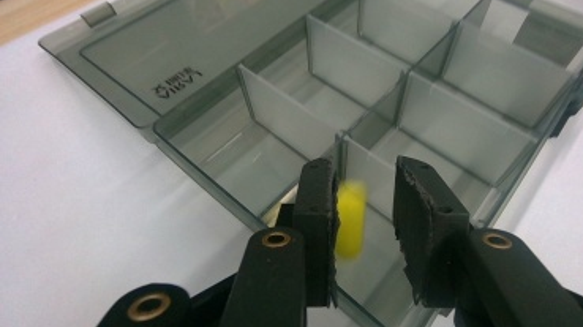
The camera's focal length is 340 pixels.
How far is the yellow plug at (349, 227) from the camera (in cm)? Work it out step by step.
True size ≈ 3.4 cm
Opposite edges: (348, 258), (353, 182)
Size in the image = √((353 − 348)² + (258 − 182)²) = 76 px
Distance = focal length × true size ÷ size in the image = 340 × 3.4 ÷ 76 = 15.2 cm
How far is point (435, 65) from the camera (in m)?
0.190
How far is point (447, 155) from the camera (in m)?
0.181
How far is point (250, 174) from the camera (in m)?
0.177
